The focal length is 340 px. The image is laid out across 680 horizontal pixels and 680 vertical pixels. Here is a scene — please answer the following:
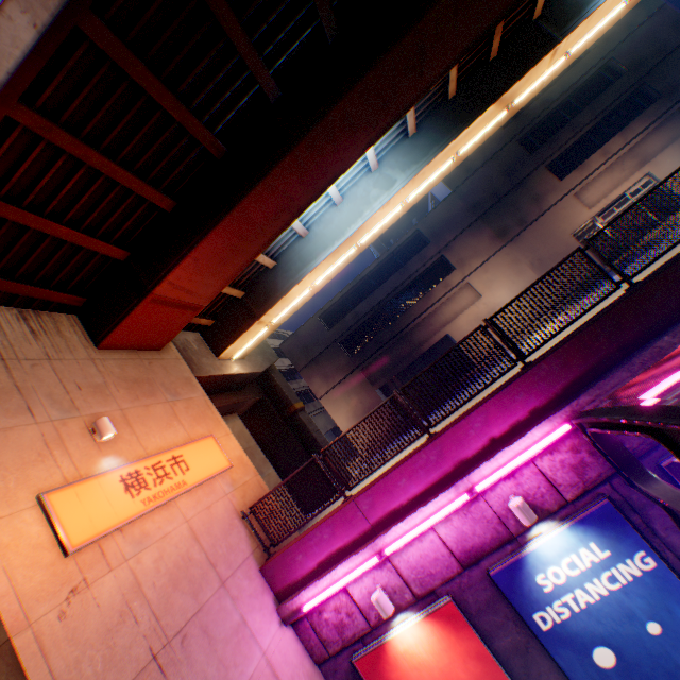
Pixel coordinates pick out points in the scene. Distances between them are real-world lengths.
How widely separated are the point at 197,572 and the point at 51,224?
7604 mm

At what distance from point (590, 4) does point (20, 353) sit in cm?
1887

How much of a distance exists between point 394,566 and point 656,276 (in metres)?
7.67

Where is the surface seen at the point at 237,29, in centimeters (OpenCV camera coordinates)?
(-187, -567, 620)

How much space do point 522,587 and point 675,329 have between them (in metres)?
5.47

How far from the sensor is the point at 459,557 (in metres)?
6.87

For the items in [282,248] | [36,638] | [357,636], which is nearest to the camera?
[36,638]

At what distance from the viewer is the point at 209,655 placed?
598 cm

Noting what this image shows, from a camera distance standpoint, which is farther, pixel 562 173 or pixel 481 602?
pixel 562 173

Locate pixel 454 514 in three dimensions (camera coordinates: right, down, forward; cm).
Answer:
(233, 357, 694)

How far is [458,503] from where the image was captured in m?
6.66

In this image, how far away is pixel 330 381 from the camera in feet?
96.1

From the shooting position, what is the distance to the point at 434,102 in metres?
12.1

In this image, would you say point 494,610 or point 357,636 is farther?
point 357,636

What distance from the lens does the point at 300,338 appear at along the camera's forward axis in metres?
30.2

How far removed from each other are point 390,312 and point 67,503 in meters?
25.7

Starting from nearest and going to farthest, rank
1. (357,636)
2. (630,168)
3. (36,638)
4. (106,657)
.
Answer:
(36,638) → (106,657) → (357,636) → (630,168)

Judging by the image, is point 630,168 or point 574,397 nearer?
point 574,397

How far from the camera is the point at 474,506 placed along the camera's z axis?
685cm

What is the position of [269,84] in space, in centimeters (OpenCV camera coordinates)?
(-152, -551, 734)

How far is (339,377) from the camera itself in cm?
2911

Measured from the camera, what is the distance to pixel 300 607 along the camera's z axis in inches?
296

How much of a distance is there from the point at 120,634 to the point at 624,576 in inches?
333
